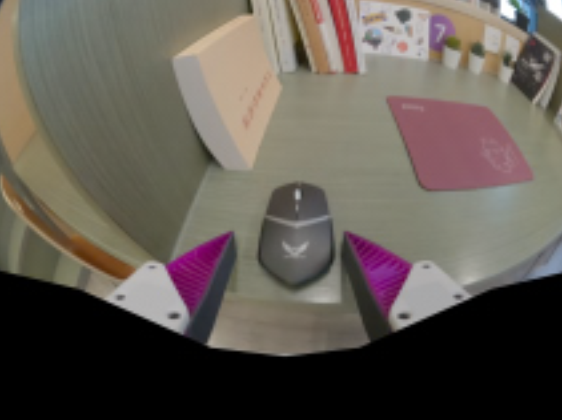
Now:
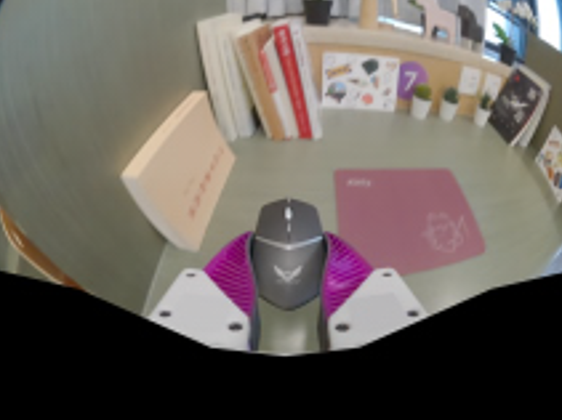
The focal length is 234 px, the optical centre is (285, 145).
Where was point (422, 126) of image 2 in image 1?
[454, 74]
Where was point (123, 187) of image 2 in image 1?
[173, 73]
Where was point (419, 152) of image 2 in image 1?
[458, 92]
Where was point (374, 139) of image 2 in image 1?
[415, 78]
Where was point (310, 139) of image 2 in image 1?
[355, 73]
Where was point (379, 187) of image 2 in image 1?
[431, 112]
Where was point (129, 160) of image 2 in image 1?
[182, 48]
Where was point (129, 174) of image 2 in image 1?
[183, 56]
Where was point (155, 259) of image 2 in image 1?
[196, 182]
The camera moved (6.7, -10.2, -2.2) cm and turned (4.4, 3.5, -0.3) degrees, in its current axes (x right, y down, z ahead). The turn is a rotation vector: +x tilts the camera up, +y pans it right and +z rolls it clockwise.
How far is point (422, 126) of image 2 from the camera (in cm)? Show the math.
Match in image 1: (454, 74)
Lens distortion: too large to triangulate
Depth by eye ≈ 54.8 cm
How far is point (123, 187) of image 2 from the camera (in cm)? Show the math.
Match in image 1: (173, 73)
Lens distortion: too large to triangulate
Depth by eye ≈ 21.9 cm
